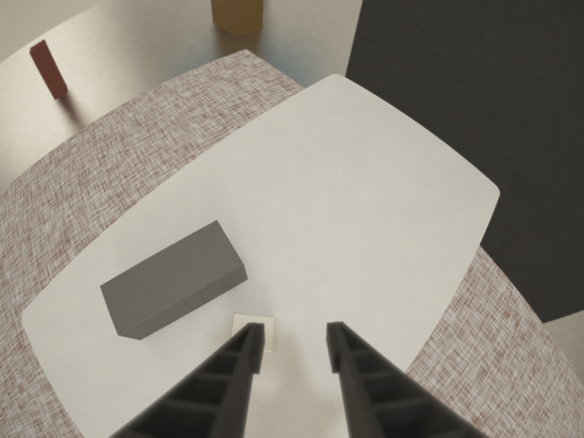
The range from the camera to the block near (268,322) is 18.8 centimeters.
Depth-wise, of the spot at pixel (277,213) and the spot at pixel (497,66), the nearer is the spot at pixel (277,213).
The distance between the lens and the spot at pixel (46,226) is 22.5 centimeters.
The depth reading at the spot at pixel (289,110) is 31.6 centimeters.
